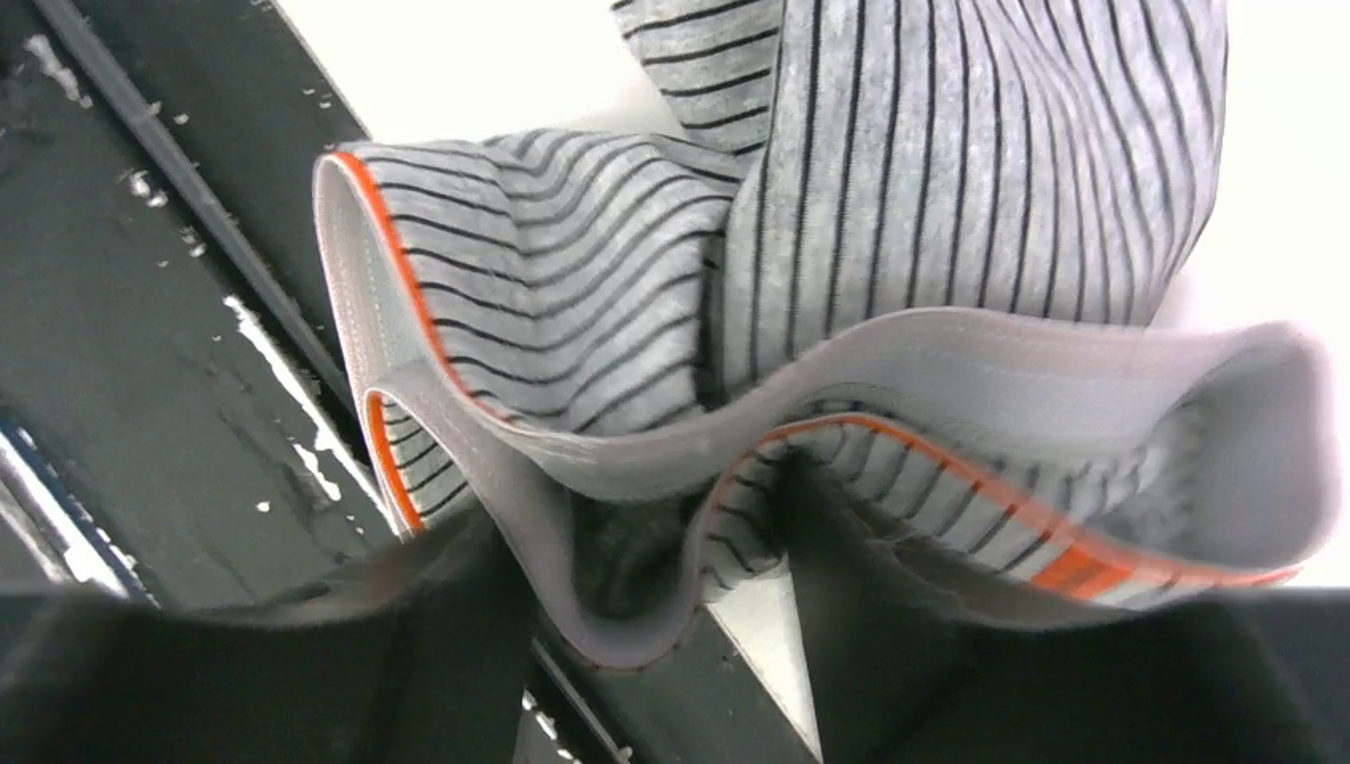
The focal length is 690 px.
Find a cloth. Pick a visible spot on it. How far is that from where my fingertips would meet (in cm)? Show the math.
Where the fingertips would meet: pixel (664, 462), depth ≈ 15.0 cm
Cloth: pixel (850, 279), depth ≈ 10.7 cm
Forward = object depth - fingertip depth = 10.7 - 15.0 = -4.3 cm
Right of the fingertips ≈ 3.0 cm
Down from the fingertips ≈ -3.3 cm
Total distance = √(forward² + right² + down²) = √((-4.3)² + 3.0² + (-3.3)²) = 6.2 cm
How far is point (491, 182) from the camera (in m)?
0.114
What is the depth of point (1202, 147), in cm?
11.5
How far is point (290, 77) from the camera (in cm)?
15.3
